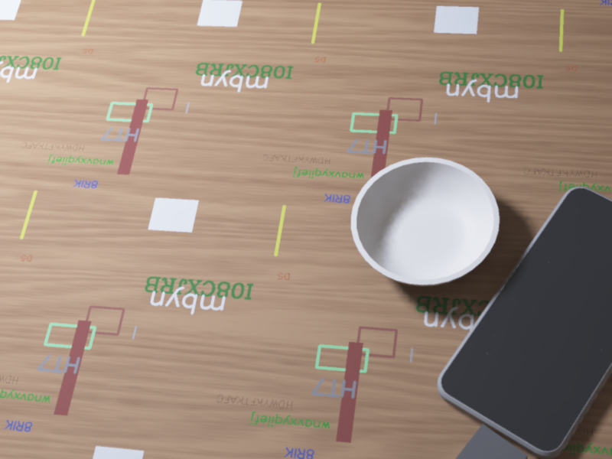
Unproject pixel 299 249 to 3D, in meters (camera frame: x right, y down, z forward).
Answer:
(-0.004, 0.011, 0.642)

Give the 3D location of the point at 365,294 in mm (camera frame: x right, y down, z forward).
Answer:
(33, 36, 622)

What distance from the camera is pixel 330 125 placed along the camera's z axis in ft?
2.242

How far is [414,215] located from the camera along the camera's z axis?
0.639 meters

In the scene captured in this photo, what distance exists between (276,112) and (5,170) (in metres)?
0.173

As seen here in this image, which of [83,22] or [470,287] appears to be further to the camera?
[83,22]

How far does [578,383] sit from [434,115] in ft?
0.632

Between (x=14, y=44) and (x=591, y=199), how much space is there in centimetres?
39.3

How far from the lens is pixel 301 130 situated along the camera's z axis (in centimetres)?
68.4

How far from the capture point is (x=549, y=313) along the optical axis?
1.949ft

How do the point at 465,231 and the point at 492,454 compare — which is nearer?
the point at 492,454

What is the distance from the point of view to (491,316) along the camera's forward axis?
59.7 cm

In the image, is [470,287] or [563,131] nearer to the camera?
[470,287]

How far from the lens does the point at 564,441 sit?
21.99 inches

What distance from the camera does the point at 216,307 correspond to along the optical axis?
0.629m

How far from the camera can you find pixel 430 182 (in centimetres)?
64.1

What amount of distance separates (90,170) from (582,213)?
11.68 inches
